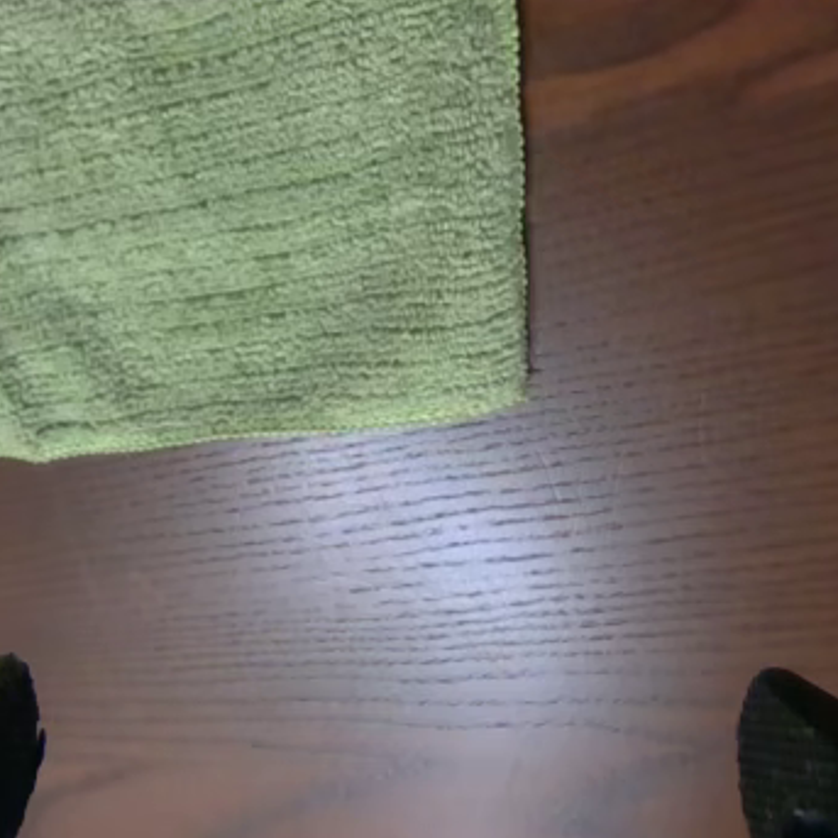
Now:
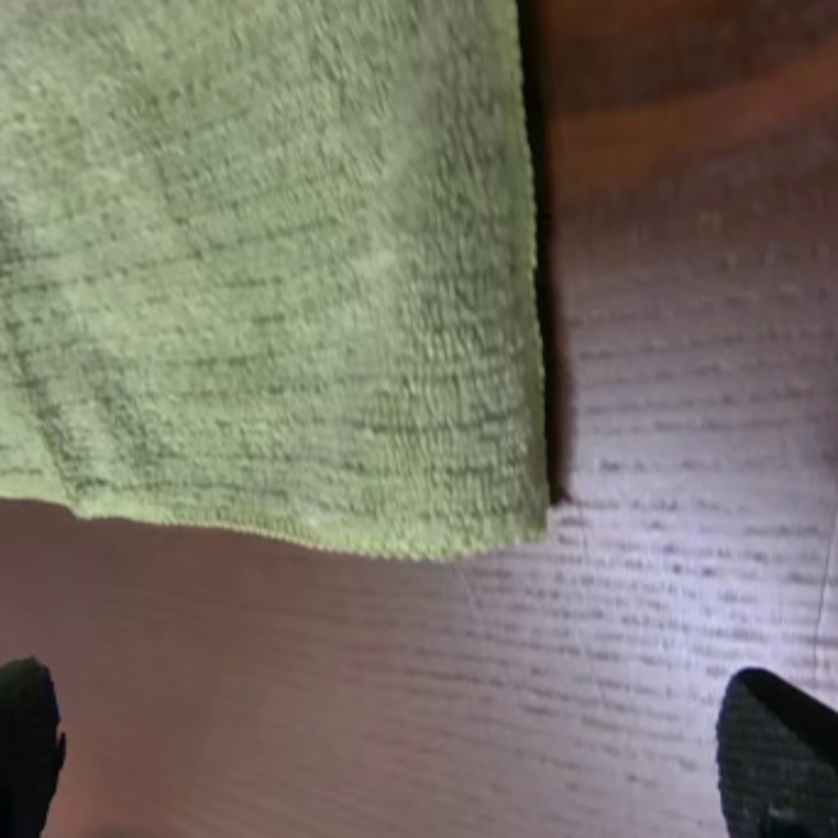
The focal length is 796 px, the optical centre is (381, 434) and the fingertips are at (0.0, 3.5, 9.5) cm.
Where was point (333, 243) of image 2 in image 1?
[346, 193]
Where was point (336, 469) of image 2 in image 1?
[371, 367]
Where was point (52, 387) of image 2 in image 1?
[9, 338]
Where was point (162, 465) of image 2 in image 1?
[143, 396]
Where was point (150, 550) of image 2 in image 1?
[97, 489]
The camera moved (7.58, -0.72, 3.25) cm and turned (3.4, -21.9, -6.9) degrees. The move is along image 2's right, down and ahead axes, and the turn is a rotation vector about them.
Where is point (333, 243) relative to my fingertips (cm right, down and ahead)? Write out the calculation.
Same point in image 1: (346, 193)
Lens distortion: small
With the camera's turn undone = (346, 193) rotated by (-3.4, 21.9, 6.9) degrees = (687, 247)
Parallax in x = 687 - 333 = 354 px
Pixels from centre = 687 - 381 = 306 px
Depth = (focal length × move right - pixels from centre × move ahead) / parallax = (796 × 7.58 - 306 × 3.25) / 354 = (6033.68 - 994.5) / 354 = 5039.18 / 354 = 14.2 cm
Right of the camera = (x - centre x) × depth / focal length = (333 - 381) × 14.2 / 796 = -0.9 cm
Down from the camera = (y - centre y) × depth / focal length = (243 - 434) × 14.2 / 796 = -3.4 cm
From the fingertips = (right, down, depth) - fingertips = (-0.9, -3.4, 14.2) - (0.0, 3.5, 9.5) = (-0.9, -6.9, 4.7) cm
Between the fingers? no
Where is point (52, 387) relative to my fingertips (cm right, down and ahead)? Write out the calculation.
Same point in image 1: (9, 338)
Lens distortion: small
With the camera's turn undone = (9, 338) rotated by (-3.4, 21.9, 6.9) degrees = (348, 370)
Parallax in x = 348 - 52 = 296 px
Pixels from centre = 348 - 381 = -33 px
Depth = (focal length × move right - pixels from centre × move ahead) / parallax = (796 × 7.58 - (-33) × 3.25) / 296 = (6033.68 - (-107.25)) / 296 = 6140.93 / 296 = 20.7 cm
Right of the camera = (x - centre x) × depth / focal length = (52 - 381) × 20.7 / 796 = -8.6 cm
Down from the camera = (y - centre y) × depth / focal length = (387 - 434) × 20.7 / 796 = -1.2 cm
From the fingertips = (right, down, depth) - fingertips = (-8.6, -1.2, 20.7) - (0.0, 3.5, 9.5) = (-8.6, -4.7, 11.2) cm
Between the fingers? no
